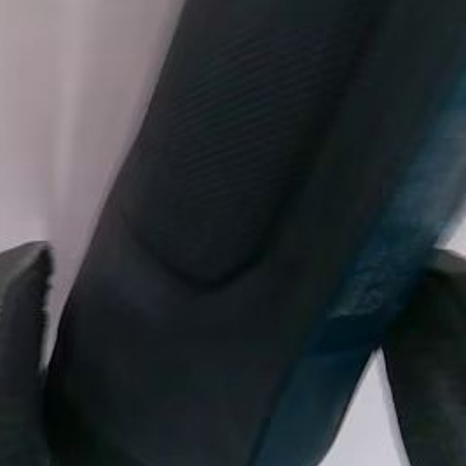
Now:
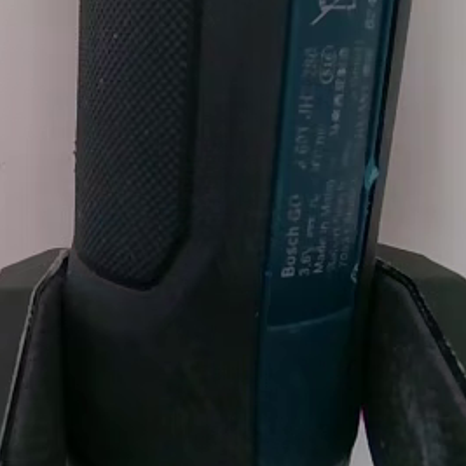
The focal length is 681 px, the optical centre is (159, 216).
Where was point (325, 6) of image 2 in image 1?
moved
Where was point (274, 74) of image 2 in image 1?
moved
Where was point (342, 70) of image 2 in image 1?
moved
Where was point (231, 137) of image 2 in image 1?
moved
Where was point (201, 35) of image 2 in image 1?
moved
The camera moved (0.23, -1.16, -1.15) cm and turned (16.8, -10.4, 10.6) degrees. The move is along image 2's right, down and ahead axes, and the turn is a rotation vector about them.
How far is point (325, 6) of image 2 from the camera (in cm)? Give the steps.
Same point in image 1: it moved, so can't triangulate
Depth by eye: about 6.3 cm
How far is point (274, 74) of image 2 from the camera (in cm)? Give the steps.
Same point in image 1: it moved, so can't triangulate
Depth by eye: about 6.3 cm
